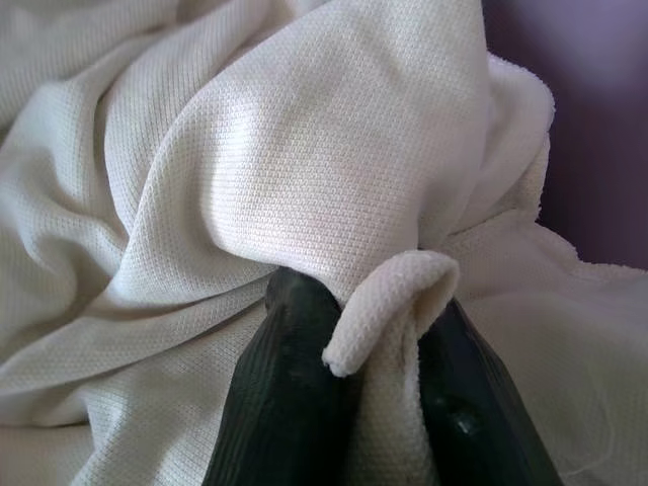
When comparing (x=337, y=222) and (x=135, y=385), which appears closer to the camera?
(x=337, y=222)

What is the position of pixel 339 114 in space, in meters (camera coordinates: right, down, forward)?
(0.003, -0.023, 0.075)

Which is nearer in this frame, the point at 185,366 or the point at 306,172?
the point at 306,172

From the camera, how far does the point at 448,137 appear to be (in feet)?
0.26

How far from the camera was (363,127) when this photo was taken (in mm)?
74

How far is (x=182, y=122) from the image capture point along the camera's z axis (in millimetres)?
83

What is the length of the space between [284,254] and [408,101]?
0.122 ft

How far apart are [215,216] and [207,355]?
0.04m

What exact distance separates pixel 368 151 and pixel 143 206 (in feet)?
0.15

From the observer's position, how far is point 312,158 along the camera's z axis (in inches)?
2.85

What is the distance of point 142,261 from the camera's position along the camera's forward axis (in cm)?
8.6

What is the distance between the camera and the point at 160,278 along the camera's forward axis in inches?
3.44

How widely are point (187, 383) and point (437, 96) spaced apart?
80mm

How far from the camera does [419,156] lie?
0.244 feet

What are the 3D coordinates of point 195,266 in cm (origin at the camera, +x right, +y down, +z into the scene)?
(-2.7, 0.6, 8.8)

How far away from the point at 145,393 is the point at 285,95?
0.07 meters

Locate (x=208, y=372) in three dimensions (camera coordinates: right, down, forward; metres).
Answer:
(-0.026, 0.030, 0.094)

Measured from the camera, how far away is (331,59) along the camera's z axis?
80mm

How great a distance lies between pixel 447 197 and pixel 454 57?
0.091 feet

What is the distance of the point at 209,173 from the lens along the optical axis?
0.271ft
